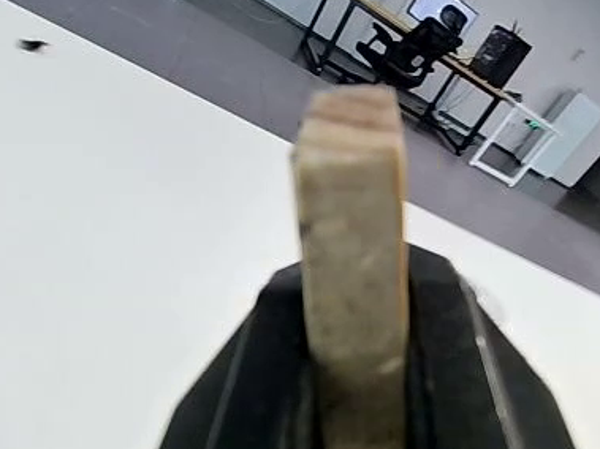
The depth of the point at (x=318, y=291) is 0.06 m.
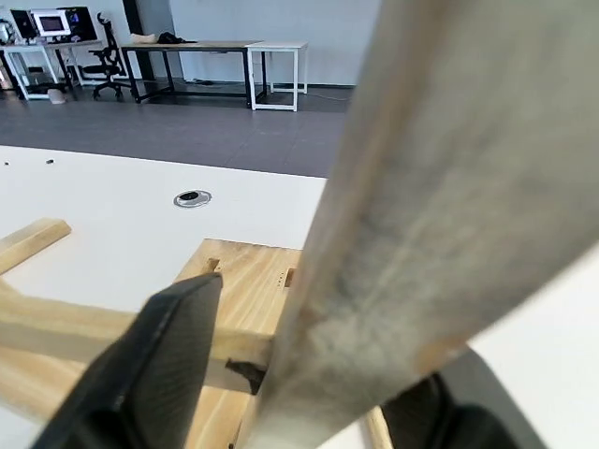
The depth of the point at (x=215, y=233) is 0.33 m.
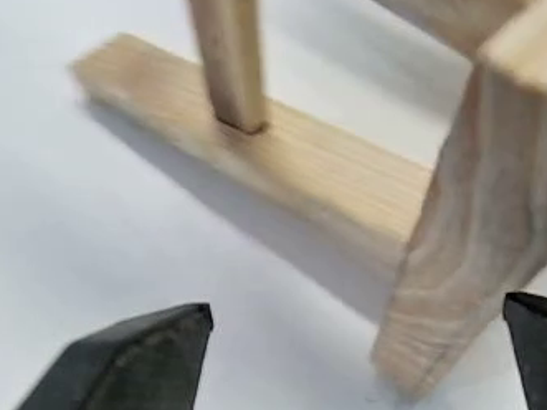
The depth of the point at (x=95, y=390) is 0.06 m.
